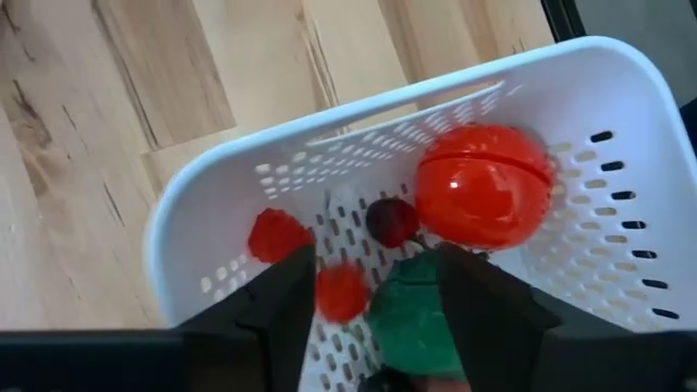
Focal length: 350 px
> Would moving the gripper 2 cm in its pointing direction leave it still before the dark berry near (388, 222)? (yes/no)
yes
